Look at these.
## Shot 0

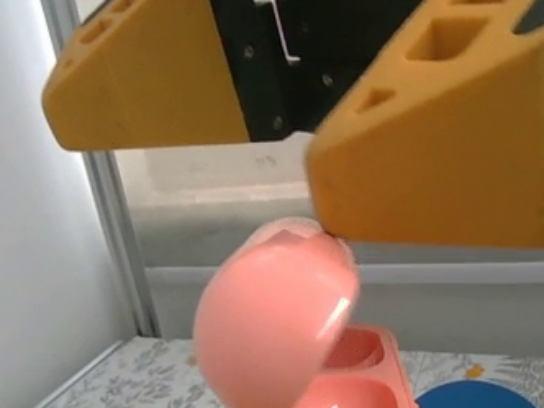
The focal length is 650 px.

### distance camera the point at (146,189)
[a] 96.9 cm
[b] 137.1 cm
[a]

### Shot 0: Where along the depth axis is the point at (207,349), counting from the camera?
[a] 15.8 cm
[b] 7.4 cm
[b]

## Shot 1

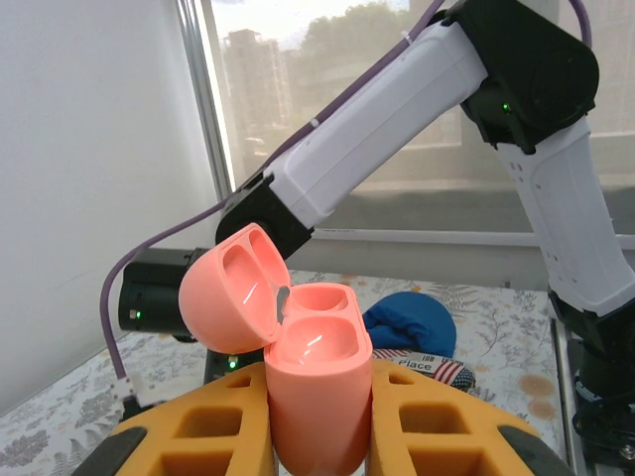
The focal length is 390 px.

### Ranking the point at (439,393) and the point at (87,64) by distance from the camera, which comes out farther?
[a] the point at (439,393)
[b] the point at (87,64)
[b]

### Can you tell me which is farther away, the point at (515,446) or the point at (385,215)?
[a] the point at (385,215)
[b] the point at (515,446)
[a]

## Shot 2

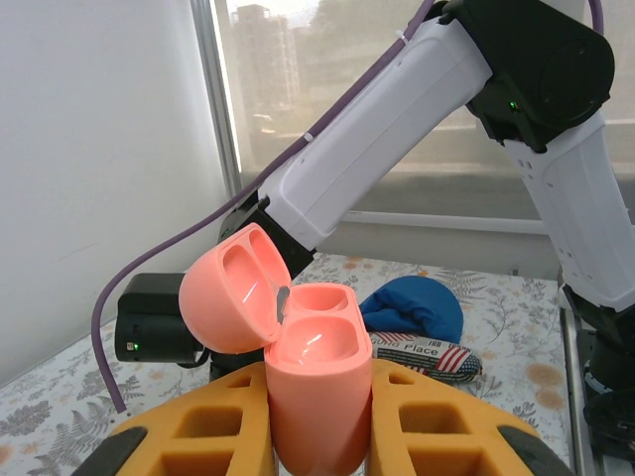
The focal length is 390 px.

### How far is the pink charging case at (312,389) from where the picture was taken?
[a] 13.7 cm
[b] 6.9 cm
[b]

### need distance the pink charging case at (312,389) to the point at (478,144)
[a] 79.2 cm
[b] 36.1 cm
[a]

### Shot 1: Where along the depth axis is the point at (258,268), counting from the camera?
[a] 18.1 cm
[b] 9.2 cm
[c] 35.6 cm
[b]

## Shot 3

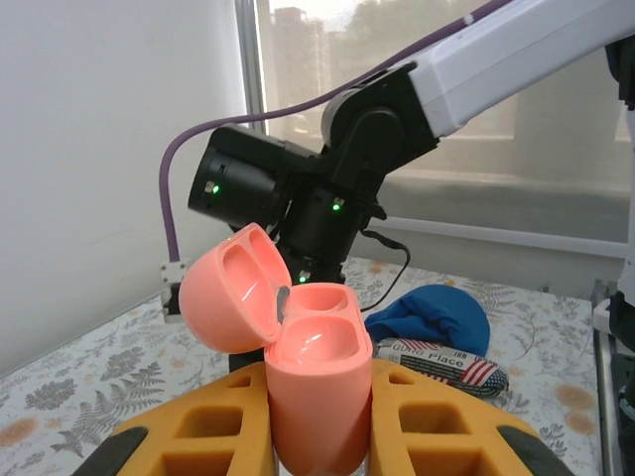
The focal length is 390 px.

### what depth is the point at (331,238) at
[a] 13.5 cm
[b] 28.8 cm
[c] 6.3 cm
[b]

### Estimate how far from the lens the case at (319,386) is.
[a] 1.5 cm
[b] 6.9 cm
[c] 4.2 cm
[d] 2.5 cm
[b]

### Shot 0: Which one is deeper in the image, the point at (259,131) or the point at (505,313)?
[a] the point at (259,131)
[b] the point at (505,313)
[b]

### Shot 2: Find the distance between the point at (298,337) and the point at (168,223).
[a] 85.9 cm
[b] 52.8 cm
[a]

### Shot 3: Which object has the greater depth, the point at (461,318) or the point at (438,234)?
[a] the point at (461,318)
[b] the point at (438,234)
[b]

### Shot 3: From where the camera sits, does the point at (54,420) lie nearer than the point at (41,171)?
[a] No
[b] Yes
[b]

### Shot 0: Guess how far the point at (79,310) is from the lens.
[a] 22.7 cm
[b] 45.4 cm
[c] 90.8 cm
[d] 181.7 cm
[c]

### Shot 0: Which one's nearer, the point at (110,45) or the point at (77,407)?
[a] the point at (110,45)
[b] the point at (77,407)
[a]

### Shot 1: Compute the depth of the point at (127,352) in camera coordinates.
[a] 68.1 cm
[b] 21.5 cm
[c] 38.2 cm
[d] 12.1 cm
[a]

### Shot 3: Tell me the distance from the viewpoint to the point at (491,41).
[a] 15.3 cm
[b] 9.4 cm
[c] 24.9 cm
[c]

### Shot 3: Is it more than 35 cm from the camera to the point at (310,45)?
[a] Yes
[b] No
[a]

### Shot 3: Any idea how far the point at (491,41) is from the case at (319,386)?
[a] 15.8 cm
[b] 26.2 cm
[b]

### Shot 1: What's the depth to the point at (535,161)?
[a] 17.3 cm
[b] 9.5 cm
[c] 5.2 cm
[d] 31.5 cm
[d]

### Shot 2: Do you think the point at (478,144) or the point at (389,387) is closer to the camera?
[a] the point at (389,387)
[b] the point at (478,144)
[a]

